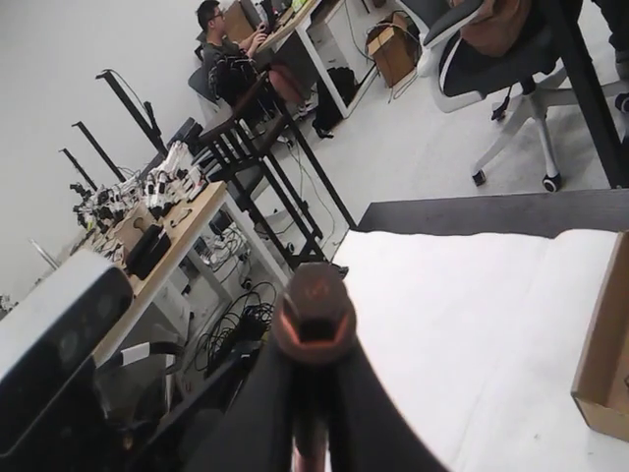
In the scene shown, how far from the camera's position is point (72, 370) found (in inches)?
7.03

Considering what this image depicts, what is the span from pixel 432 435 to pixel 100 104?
10.953 ft

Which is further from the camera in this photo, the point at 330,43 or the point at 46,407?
the point at 330,43

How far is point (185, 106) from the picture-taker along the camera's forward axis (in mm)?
3616

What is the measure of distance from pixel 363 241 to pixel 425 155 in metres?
1.815

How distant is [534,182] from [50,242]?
275.2 centimetres

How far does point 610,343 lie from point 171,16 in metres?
3.737

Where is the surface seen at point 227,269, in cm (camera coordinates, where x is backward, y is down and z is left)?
(-261.2, 28.5, 46.2)

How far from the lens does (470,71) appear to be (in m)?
1.618

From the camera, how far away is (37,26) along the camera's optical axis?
3126 millimetres

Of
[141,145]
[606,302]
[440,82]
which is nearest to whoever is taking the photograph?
[606,302]

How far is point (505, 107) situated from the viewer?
7.731 ft

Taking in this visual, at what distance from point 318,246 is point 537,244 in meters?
1.761

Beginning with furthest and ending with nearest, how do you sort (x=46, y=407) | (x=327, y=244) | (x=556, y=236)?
(x=327, y=244)
(x=556, y=236)
(x=46, y=407)

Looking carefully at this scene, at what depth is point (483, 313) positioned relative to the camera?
56.3cm

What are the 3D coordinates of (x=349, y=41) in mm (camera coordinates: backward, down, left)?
(-3857, -1347, -263)

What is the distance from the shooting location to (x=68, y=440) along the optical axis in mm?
175

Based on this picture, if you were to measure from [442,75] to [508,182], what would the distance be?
534 millimetres

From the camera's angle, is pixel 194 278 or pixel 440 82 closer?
pixel 440 82

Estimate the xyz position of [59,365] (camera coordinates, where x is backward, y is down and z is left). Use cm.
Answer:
(-17.4, 5.2, 8.9)

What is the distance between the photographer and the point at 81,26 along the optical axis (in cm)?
325.9

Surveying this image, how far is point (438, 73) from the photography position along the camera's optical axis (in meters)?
1.706

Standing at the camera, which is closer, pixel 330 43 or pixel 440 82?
pixel 440 82
